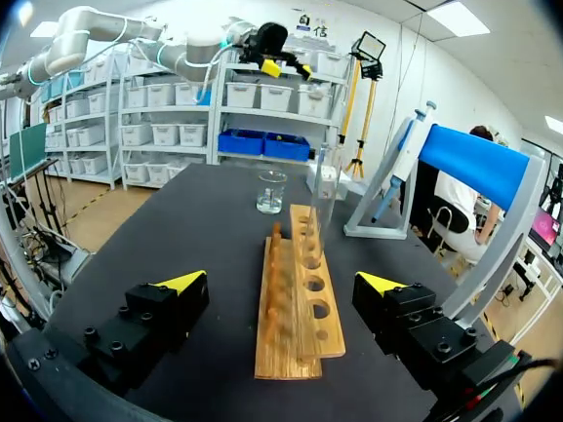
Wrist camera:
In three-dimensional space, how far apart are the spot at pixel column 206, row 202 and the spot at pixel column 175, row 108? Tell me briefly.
Around 172.6 cm, point to point.
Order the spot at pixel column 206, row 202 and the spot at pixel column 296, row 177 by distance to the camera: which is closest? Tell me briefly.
The spot at pixel column 206, row 202 is in front.
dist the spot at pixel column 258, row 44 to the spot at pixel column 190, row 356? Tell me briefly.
Close to 56.4 cm.
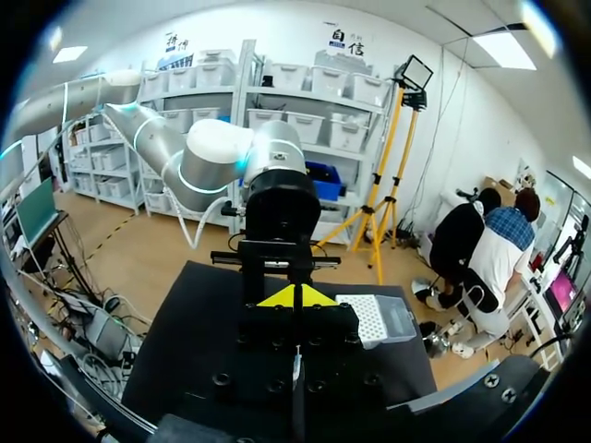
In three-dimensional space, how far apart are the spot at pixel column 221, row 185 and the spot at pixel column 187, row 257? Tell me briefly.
Around 151.2 cm, point to point.
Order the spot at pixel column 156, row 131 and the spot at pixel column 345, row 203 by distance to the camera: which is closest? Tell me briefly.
The spot at pixel column 156, row 131 is in front.
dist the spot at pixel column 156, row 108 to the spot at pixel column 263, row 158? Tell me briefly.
Close to 241.6 cm.
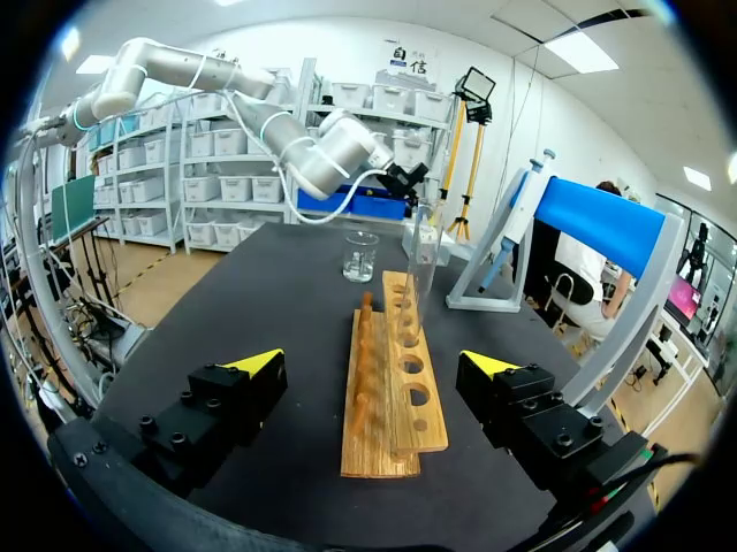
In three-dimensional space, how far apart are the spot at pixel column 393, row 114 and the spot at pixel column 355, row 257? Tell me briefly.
Around 159.9 cm, point to point.
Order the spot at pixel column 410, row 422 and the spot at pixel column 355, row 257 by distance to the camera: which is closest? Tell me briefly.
The spot at pixel column 410, row 422 is in front.
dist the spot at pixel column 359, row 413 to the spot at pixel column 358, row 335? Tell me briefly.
Close to 10.3 cm.
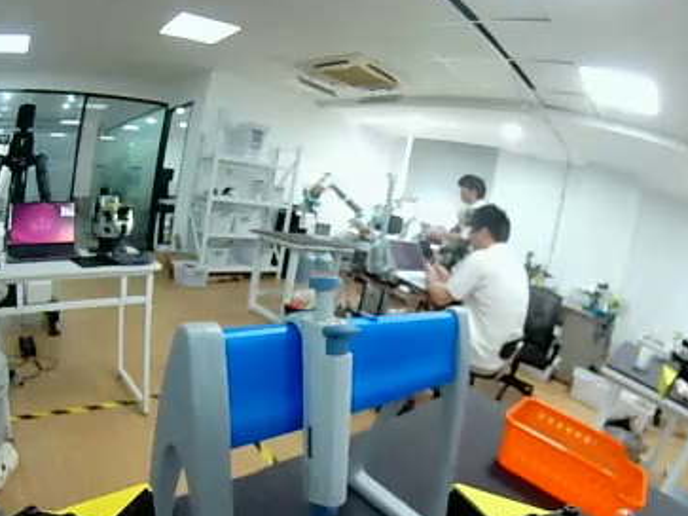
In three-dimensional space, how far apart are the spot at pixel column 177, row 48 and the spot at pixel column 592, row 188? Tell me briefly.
Around 513.1 cm, point to point.
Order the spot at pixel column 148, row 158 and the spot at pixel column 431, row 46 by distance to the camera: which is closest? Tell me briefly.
The spot at pixel column 431, row 46 is in front.
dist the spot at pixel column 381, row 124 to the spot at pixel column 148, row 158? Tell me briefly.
Close to 347.2 cm.
